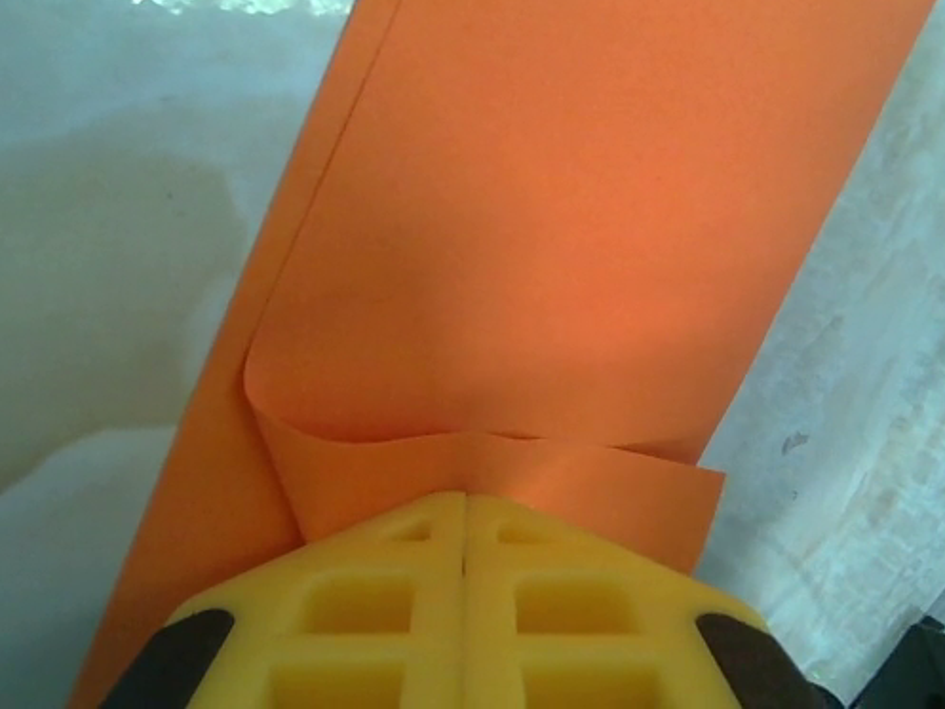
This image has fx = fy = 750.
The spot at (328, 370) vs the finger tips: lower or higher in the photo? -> Higher.
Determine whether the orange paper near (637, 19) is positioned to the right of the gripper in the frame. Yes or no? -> Yes.
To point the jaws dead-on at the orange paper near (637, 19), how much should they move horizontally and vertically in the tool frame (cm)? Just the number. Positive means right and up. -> [1.9, 6.0]
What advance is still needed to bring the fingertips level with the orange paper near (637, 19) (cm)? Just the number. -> 1.6
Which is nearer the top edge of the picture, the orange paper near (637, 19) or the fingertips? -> The orange paper near (637, 19).
